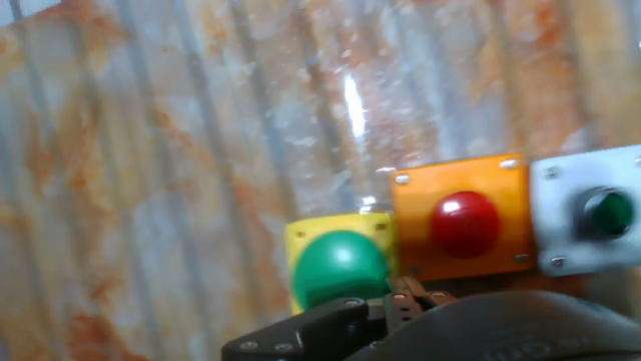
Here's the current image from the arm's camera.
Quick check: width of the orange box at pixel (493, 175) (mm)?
79 mm
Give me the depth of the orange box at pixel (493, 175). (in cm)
27.9 cm
